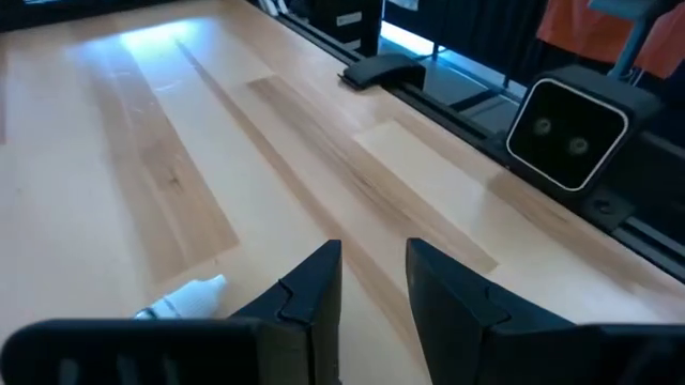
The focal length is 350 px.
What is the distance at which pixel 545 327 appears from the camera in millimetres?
56

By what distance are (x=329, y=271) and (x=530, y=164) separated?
0.140 m

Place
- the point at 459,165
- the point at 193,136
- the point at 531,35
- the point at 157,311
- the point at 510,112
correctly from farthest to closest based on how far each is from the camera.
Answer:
1. the point at 510,112
2. the point at 531,35
3. the point at 193,136
4. the point at 459,165
5. the point at 157,311

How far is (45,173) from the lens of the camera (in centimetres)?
19.4

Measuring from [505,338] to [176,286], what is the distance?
0.433ft

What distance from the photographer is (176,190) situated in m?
0.183

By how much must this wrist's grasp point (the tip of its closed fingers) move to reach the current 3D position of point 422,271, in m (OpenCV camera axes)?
(0.009, 0.000, -0.022)

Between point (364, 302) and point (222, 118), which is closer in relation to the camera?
point (364, 302)

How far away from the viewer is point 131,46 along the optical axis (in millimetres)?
318

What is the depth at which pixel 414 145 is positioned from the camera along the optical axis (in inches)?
8.16

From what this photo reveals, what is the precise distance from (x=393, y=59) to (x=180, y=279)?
21.8 cm

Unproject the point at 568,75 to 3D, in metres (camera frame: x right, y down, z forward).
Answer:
(0.100, -0.054, 0.153)

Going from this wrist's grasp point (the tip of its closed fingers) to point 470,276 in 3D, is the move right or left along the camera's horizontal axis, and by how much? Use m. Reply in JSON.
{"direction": "right", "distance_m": 0.018}

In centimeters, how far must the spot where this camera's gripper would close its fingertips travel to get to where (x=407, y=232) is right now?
5.5

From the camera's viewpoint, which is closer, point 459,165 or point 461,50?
point 459,165

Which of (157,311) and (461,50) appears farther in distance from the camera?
(461,50)

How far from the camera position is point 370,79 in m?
0.255

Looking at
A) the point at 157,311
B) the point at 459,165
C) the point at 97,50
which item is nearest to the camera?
the point at 157,311

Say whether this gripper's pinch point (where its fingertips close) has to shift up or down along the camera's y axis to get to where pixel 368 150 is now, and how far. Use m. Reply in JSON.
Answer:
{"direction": "up", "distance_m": 0.046}

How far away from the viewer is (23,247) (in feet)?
0.518

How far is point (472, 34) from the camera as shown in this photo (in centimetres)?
205.3

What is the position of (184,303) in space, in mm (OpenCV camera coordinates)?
(-56, 38, 121)

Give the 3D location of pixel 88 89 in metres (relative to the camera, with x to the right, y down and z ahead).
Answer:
(-0.196, -0.082, 0.263)

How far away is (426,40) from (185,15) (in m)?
2.303

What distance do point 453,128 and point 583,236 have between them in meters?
0.096

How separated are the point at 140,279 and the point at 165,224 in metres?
0.031

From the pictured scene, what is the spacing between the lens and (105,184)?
0.187 m
